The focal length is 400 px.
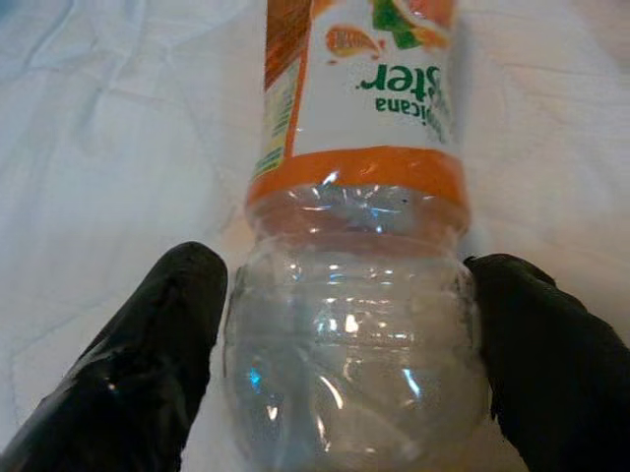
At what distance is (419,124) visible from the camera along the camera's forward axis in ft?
0.297

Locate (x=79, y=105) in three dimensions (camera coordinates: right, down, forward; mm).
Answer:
(-99, -54, 168)

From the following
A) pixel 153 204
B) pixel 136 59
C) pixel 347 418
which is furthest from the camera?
pixel 136 59

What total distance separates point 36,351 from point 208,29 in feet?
0.465

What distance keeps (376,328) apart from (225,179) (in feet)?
0.285

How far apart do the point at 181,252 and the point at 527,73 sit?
0.427ft

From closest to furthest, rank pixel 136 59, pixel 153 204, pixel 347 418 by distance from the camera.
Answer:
1. pixel 347 418
2. pixel 153 204
3. pixel 136 59

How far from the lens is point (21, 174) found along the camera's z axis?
0.158 m

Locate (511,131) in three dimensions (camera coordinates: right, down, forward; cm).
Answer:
(6.5, -3.4, 13.2)

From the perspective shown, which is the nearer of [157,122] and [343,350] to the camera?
[343,350]

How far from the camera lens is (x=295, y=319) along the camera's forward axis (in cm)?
8.1

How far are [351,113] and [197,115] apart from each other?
87 millimetres

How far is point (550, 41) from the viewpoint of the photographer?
0.468 feet

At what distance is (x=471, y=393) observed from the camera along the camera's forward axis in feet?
0.262

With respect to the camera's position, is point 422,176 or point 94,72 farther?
point 94,72

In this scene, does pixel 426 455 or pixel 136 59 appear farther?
pixel 136 59

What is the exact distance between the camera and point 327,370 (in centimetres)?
7.6

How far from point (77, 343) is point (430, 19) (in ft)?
0.457

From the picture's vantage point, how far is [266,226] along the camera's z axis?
95 mm

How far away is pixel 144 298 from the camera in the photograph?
2.82 inches

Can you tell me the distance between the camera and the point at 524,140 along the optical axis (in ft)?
0.428

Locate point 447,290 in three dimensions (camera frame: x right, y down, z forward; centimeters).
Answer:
(2.8, 1.2, 8.4)

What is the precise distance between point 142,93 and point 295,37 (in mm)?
91
